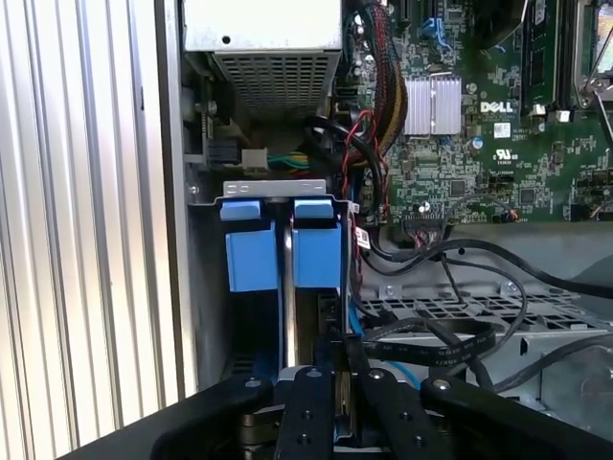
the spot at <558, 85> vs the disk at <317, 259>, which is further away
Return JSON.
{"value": "spot at <558, 85>"}
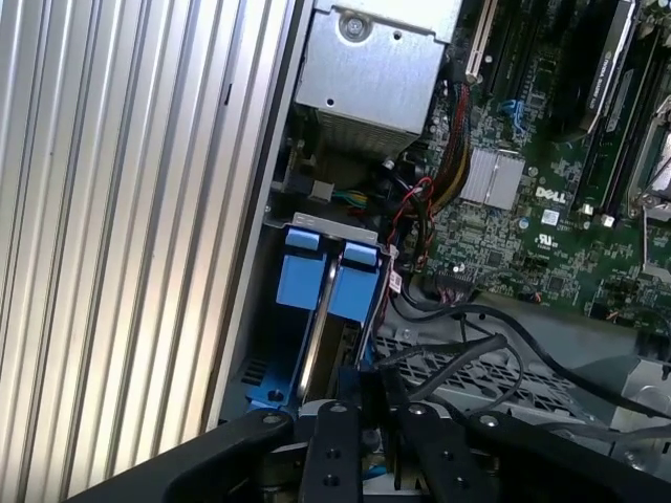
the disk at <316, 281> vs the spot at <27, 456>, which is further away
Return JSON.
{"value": "spot at <27, 456>"}
